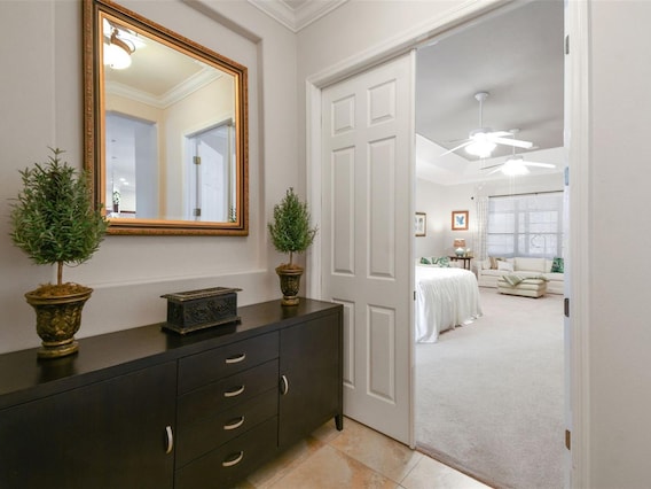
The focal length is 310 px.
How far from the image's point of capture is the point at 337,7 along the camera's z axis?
2183mm

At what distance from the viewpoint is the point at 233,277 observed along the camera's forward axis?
6.64ft

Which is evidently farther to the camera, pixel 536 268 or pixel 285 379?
pixel 536 268

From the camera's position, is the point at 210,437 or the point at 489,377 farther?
the point at 489,377

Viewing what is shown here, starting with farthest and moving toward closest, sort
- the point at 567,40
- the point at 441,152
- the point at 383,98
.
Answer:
the point at 441,152 → the point at 383,98 → the point at 567,40

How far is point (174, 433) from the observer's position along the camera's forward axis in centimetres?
125

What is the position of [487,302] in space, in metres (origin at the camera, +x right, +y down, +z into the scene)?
(3.27, 1.17, 6.21)

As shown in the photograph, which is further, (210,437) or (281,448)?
(281,448)

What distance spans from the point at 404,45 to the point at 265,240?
5.00 ft

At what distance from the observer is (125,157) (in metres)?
1.62

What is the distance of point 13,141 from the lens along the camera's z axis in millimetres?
1271

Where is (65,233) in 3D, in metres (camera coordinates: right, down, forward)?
(-0.93, -0.04, 1.13)

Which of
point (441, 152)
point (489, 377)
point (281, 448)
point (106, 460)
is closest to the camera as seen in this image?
point (106, 460)

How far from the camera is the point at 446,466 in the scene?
1.74 meters

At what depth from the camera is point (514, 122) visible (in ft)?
16.2

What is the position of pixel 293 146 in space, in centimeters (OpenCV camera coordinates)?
(-24, -76, 242)

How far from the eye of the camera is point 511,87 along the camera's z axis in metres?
3.72

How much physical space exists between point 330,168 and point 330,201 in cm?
25

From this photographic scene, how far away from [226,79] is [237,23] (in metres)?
0.38

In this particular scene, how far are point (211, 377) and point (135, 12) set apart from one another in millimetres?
1904

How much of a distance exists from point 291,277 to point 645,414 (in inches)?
67.6

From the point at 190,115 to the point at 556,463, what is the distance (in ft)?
9.71

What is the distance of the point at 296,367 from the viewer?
1753 mm
